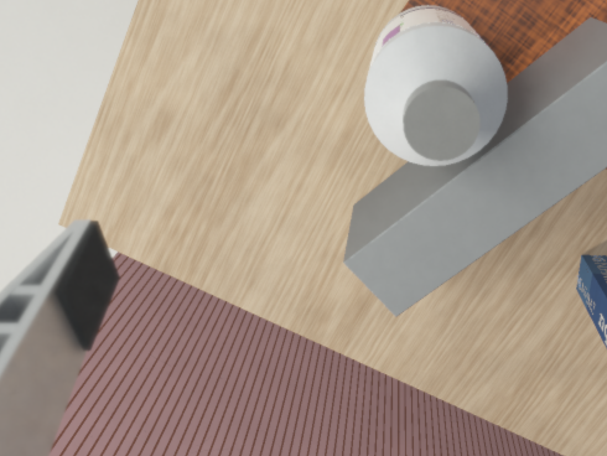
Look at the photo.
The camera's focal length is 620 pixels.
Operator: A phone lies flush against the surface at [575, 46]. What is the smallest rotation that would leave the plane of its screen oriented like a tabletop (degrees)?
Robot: 90
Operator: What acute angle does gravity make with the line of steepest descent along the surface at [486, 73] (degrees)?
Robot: 34
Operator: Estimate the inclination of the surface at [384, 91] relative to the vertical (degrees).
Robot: 34
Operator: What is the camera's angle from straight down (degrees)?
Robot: 26
